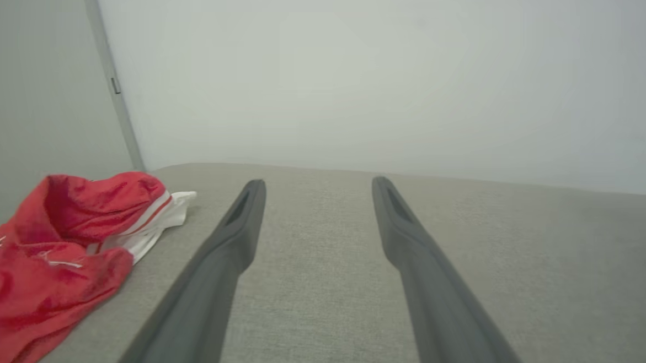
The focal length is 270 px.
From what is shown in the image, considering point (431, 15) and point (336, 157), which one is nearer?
point (431, 15)

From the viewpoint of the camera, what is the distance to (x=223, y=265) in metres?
0.072

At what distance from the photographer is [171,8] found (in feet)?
1.739

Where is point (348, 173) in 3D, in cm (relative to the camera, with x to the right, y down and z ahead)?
(4.5, -1.4, 46.9)

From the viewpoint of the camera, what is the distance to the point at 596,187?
2.028 feet

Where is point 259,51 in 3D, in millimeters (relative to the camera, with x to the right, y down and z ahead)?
(-134, -273, 557)

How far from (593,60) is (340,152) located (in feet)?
1.829

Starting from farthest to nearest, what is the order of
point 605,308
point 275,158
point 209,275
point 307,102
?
point 275,158
point 307,102
point 605,308
point 209,275

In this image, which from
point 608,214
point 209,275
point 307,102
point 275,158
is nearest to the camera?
point 209,275

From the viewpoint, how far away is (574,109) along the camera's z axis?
1.782 feet

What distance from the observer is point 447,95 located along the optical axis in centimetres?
55.6

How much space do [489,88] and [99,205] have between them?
665 mm

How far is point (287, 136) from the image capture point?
2.101 ft

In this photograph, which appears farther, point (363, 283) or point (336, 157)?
point (336, 157)

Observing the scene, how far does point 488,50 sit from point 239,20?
50.4 centimetres

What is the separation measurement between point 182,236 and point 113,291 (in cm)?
8.5

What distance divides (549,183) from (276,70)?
69.1cm

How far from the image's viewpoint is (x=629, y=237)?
32.7cm

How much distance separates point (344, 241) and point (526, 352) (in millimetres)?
183

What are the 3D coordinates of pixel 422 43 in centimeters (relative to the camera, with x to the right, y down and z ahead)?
(19.8, -27.5, 51.7)

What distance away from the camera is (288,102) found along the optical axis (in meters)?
0.602

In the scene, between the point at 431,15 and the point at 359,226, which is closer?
the point at 359,226

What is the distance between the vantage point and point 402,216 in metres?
0.084
